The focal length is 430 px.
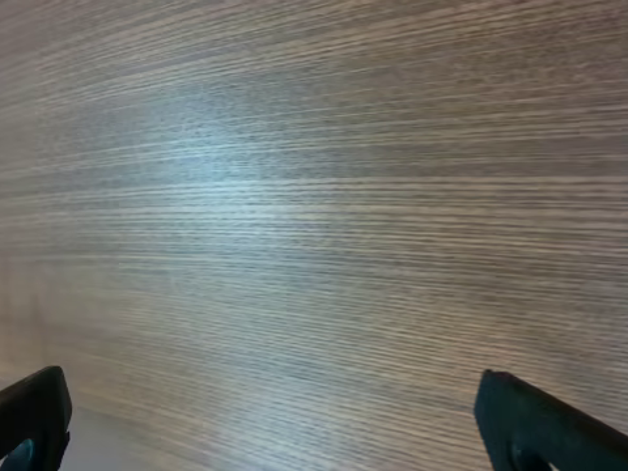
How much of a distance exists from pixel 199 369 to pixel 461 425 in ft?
0.459

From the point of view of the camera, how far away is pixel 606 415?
0.543ft

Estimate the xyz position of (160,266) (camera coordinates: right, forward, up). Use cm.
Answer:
(-9.1, 24.4, -1.8)

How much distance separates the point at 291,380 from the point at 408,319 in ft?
0.230

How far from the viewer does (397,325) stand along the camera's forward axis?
193 mm

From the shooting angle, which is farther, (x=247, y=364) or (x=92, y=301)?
(x=92, y=301)

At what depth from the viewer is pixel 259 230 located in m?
0.215

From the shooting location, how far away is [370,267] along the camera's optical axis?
195 mm

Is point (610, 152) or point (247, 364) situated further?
point (247, 364)

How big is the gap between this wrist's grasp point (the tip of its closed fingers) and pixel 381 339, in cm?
10.9

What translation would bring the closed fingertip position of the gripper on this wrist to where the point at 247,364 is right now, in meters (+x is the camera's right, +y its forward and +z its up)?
(-0.028, 0.132, -0.035)

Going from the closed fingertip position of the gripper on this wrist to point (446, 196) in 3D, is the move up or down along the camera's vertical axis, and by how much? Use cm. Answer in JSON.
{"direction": "up", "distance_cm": 5.0}

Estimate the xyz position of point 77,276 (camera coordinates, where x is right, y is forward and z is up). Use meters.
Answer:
(-0.160, 0.275, -0.028)

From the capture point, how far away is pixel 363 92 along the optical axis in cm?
18.8

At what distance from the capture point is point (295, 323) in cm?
21.3

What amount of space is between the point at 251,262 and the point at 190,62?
112 mm

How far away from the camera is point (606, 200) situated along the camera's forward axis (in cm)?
15.9

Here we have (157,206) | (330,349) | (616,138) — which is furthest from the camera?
(157,206)

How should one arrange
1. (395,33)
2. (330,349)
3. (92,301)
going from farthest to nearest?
(92,301), (330,349), (395,33)

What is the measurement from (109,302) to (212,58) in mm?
165

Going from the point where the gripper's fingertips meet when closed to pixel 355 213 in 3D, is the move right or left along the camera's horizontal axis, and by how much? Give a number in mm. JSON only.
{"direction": "right", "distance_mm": 26}

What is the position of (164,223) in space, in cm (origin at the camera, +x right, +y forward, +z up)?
(-8.7, 24.0, 0.7)

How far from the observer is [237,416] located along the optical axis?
0.765 ft

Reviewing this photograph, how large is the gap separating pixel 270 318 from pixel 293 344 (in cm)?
1.8

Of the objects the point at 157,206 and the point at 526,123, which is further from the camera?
the point at 157,206

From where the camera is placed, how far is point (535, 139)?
0.541ft

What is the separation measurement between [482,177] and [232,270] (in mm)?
129
